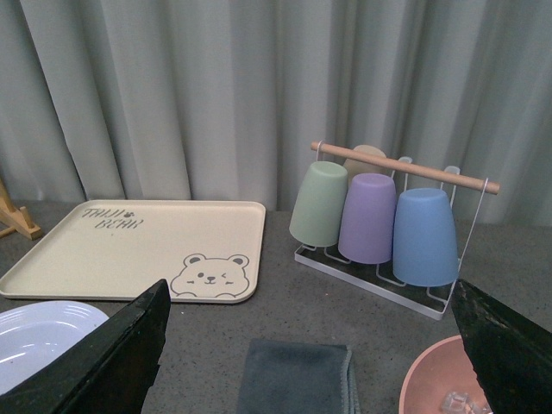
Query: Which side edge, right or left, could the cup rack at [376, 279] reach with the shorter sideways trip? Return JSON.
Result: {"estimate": "right"}
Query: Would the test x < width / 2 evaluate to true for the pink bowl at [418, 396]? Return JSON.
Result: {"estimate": "no"}
